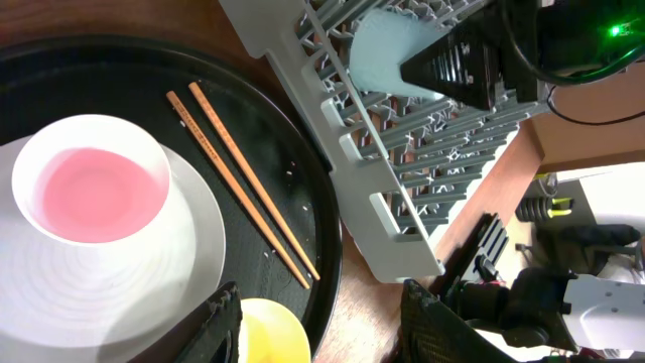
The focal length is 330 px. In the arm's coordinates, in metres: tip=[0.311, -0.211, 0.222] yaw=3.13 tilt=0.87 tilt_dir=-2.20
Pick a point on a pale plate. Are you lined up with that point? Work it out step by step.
Pale plate: at (95, 300)
Spot straight below the gripper: (170, 267)
Offset right in the picture ~ -0.052 m
Offset up in the picture ~ -0.026 m
Picture right, in the arm's axes = (cos(yaw), sin(yaw)) = (cos(3.13), sin(3.13)) = (-1.000, 0.012)
Picture up, in the arm's axes = (-sin(yaw), cos(yaw)) = (-0.012, -1.000)
Move = offset right * picture right + offset up * picture up = -0.052 * (-1.000, 0.012) + (-0.026) * (-0.012, -1.000) = (0.052, 0.025) m
Target = tip + move = (0.311, -0.211) + (0.052, 0.025) = (0.363, -0.186) m
Length of the move = sqrt(0.052**2 + 0.025**2) = 0.058 m
Lined up (within 0.02 m)? 0.058 >= 0.02, so no
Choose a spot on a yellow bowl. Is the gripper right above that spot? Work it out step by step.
Yellow bowl: at (274, 342)
Spot straight below the gripper: (170, 267)
Offset right in the picture ~ 0.096 m
Offset up in the picture ~ -0.070 m
Picture right, in the arm's axes = (cos(yaw), sin(yaw)) = (cos(3.13), sin(3.13)) = (-1.000, 0.012)
Picture up, in the arm's axes = (-sin(yaw), cos(yaw)) = (-0.012, -1.000)
Move = offset right * picture right + offset up * picture up = 0.096 * (-1.000, 0.012) + (-0.070) * (-0.012, -1.000) = (-0.095, 0.071) m
Target = tip + move = (0.311, -0.211) + (-0.095, 0.071) = (0.216, -0.140) m
Length of the move = sqrt((-0.095)**2 + 0.071**2) = 0.119 m
Lined up (within 0.02 m)? 0.119 >= 0.02, so no
